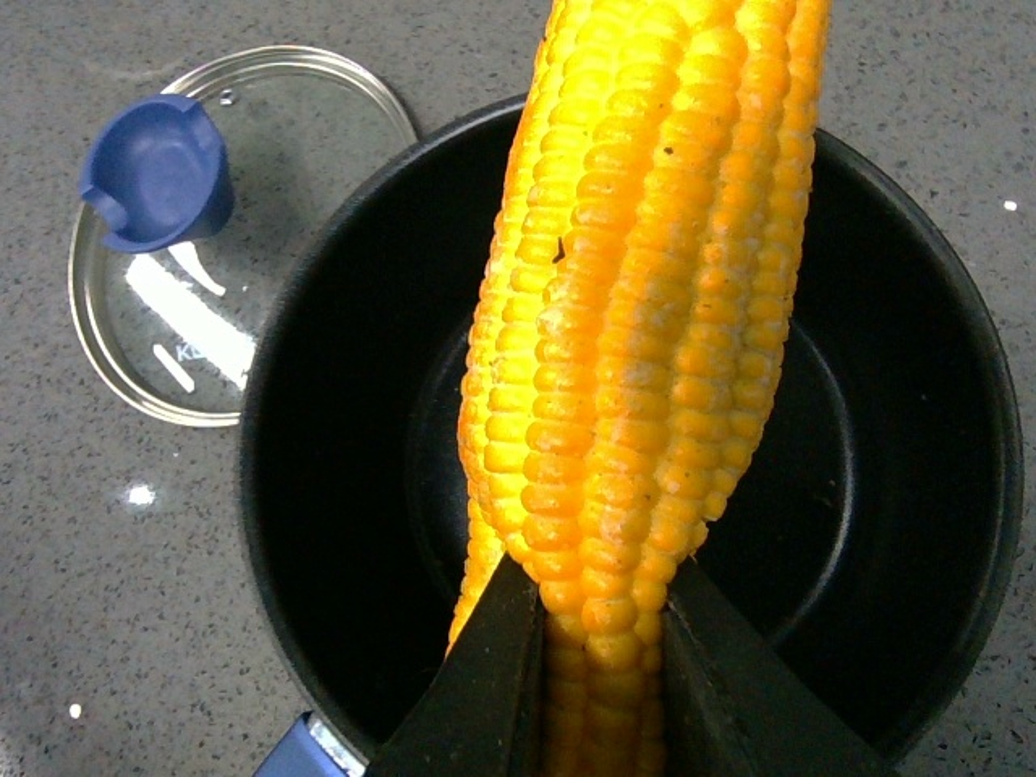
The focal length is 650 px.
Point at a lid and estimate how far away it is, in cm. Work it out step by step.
Pixel: (170, 316)
Edge pixels: (113, 387), (326, 52)
Size in pixels = sqrt((326 - 113)^2 + (387 - 52)^2) = 397 px
Actual size: about 17.5 cm
Distance from the camera = focal length * actual size / size in pixels = 650 * 17.5 / 397 = 28.7 cm
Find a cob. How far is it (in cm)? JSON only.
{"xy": [635, 308], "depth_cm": 8.4}
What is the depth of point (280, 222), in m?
0.28
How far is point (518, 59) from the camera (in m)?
0.26
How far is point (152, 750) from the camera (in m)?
0.24
